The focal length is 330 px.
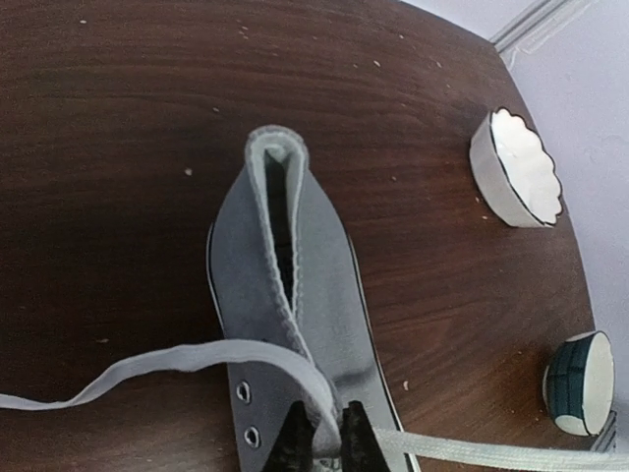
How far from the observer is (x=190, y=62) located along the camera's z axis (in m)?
0.214

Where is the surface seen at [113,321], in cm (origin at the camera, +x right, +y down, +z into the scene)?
(-11.5, 4.1, 15.4)

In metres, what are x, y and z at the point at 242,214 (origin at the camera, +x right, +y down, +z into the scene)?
(-0.027, -0.010, 0.108)

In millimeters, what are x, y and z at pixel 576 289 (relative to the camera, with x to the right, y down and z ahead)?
(362, 62, 375)

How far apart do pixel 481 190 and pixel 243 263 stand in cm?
28.1

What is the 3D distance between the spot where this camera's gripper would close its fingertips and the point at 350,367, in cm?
2.8

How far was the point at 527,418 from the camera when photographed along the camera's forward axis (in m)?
0.269

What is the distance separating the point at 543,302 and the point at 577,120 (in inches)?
13.93

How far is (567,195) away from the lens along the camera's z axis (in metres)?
0.466

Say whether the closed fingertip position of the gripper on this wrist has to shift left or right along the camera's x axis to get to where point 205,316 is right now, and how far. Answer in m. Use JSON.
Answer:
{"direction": "left", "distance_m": 0.067}

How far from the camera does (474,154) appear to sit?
1.018ft

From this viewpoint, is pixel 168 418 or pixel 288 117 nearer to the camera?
pixel 168 418

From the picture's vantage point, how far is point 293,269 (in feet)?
0.359

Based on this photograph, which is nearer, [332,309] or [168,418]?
[332,309]

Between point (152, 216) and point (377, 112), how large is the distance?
0.685 ft

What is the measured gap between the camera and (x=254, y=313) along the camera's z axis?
0.109 m

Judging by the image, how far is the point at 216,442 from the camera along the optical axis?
158 millimetres

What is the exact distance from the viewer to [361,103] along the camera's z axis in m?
0.274

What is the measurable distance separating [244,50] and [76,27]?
15.0 centimetres

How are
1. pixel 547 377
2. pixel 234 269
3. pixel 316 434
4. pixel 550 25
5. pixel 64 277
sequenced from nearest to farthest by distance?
pixel 316 434
pixel 234 269
pixel 64 277
pixel 547 377
pixel 550 25

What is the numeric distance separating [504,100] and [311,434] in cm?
51.7

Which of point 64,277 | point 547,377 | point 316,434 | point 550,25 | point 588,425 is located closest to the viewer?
point 316,434

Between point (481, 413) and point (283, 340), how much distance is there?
238 millimetres

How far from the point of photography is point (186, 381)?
16.2cm

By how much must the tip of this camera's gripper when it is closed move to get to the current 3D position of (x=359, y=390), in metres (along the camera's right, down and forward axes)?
(0.013, 0.002, 0.025)

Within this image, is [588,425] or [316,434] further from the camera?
[588,425]

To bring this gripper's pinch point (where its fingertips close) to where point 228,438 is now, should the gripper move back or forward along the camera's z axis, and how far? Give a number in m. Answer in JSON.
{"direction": "forward", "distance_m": 0.069}
